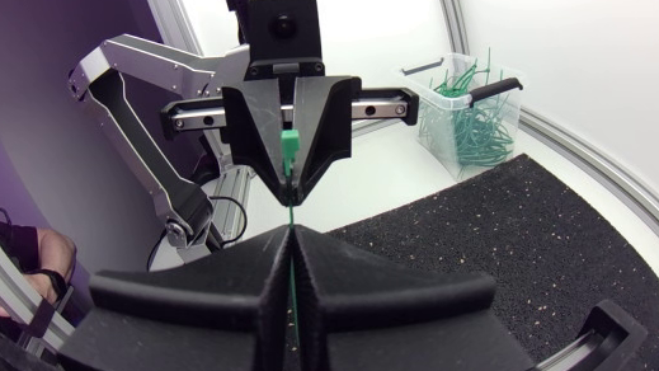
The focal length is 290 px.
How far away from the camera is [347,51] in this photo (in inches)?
27.74

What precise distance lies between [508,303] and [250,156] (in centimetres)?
33.3

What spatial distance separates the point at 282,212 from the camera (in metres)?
0.60

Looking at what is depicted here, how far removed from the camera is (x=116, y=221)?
132.4 cm

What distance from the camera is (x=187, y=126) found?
0.17m

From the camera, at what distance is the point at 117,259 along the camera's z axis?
126.5cm

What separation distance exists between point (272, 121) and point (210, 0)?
68.8cm

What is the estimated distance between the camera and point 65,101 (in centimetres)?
102.7

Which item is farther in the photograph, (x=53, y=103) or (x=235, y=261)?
(x=53, y=103)

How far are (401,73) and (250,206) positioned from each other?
0.47 metres

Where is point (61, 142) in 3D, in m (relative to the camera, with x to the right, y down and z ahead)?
(-1.364, -0.177, 0.993)

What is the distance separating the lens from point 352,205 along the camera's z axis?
554mm

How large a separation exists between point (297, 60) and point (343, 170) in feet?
1.64

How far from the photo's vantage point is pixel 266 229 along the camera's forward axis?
56.5 cm

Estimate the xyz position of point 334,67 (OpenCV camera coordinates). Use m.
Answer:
(0.018, -0.310, 0.722)

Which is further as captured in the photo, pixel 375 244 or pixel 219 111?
pixel 375 244

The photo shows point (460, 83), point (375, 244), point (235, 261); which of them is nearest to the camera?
point (235, 261)
